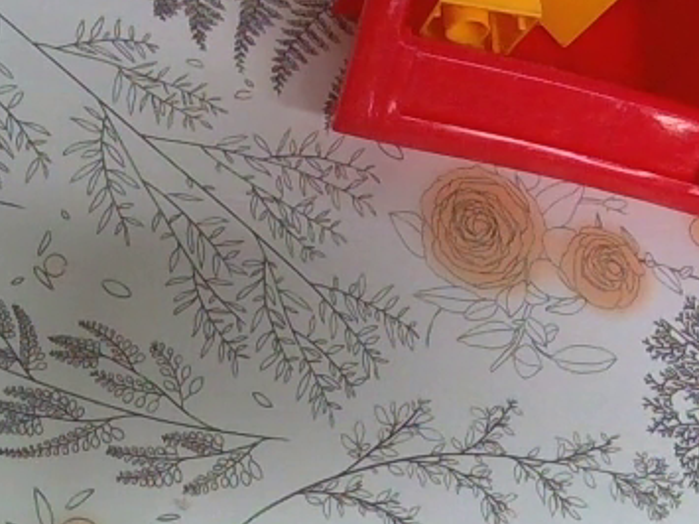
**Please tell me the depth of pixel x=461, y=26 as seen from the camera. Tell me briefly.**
The distance from the camera to pixel x=461, y=26 is 22.6 centimeters.

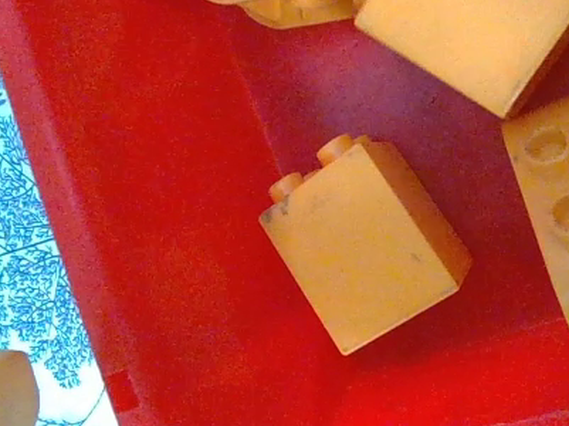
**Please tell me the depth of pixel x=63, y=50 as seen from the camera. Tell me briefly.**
The distance from the camera to pixel x=63, y=50 is 10.8 centimeters.

